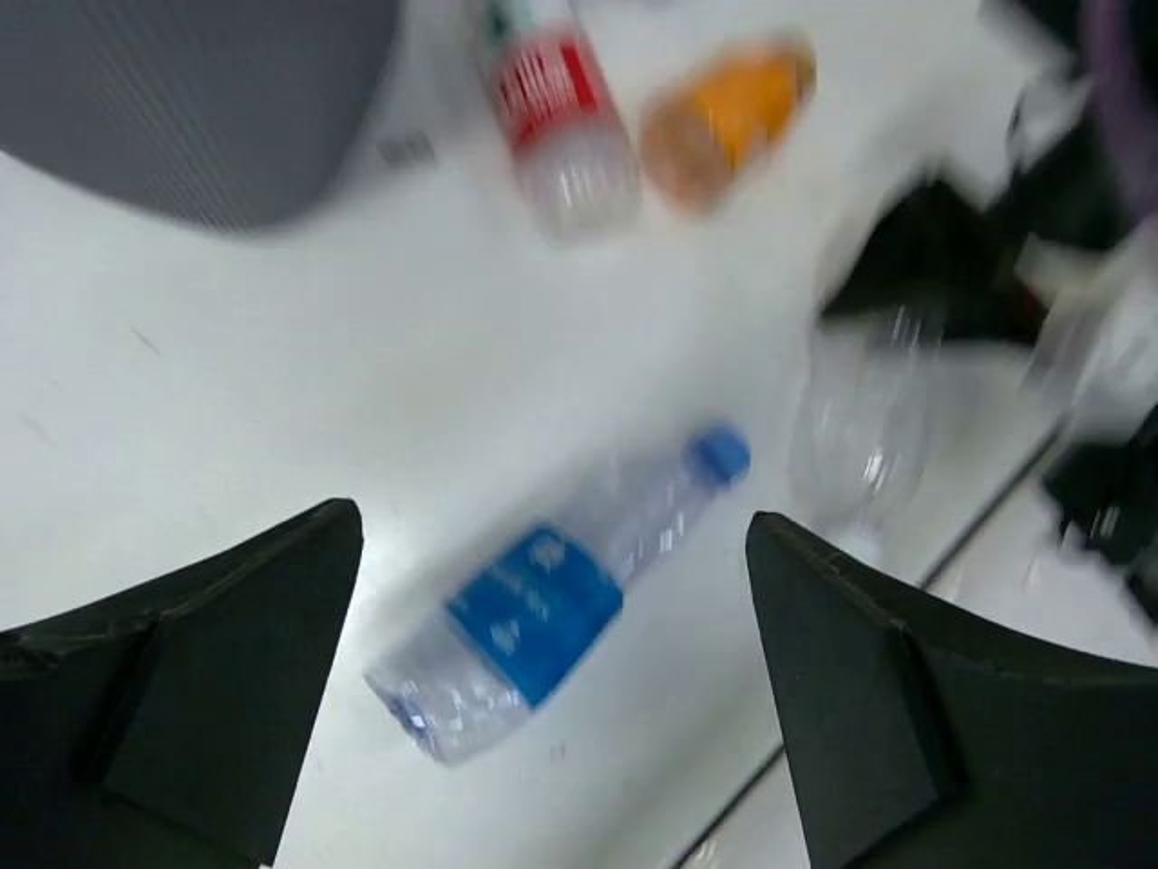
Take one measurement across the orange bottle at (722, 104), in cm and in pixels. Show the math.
True size ≈ 5.7 cm
Opposite edges: (694, 76), (767, 149)
Apparent size = √((767 − 694)² + (149 − 76)²) = 103 px
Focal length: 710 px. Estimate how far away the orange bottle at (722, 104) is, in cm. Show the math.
Distance from the camera = focal length × true size ÷ apparent size = 710 × 5.7 ÷ 103 = 39.3 cm
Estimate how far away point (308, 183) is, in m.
0.36
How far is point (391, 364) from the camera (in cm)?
37.8
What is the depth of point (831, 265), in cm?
44.5
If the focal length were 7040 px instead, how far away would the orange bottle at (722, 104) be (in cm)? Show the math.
Distance from the camera = focal length × true size ÷ apparent size = 7040 × 5.7 ÷ 103 = 389.6 cm
